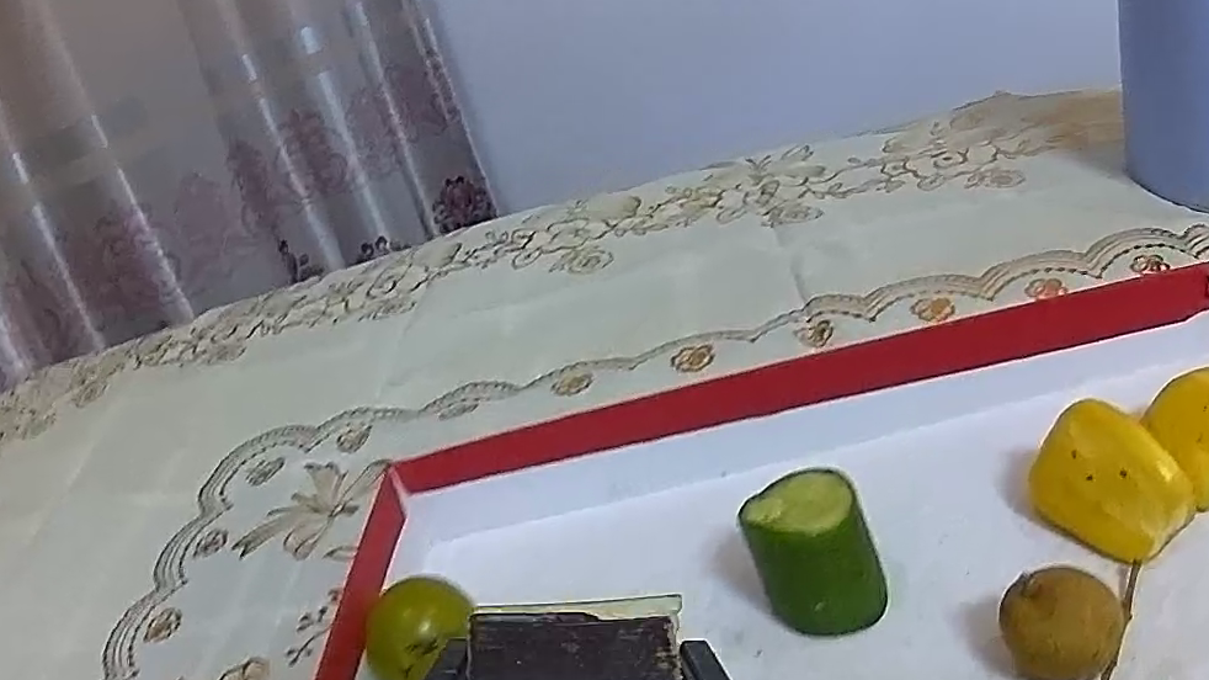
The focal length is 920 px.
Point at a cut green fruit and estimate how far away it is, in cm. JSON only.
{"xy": [805, 531], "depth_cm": 22.1}
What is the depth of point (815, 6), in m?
1.04
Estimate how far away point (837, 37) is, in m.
1.05
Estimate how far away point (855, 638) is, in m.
0.23
